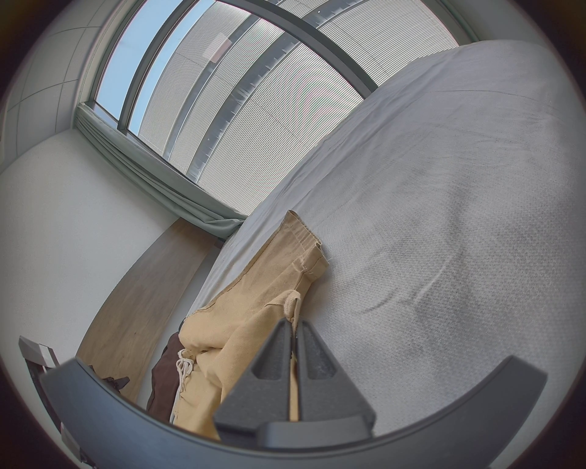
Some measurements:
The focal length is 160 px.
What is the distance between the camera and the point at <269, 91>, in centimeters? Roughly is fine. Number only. 80
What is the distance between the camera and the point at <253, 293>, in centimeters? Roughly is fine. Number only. 25
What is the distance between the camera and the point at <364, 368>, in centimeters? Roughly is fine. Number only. 7
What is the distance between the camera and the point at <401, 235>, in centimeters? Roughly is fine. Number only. 11
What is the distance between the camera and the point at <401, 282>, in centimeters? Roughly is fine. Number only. 9
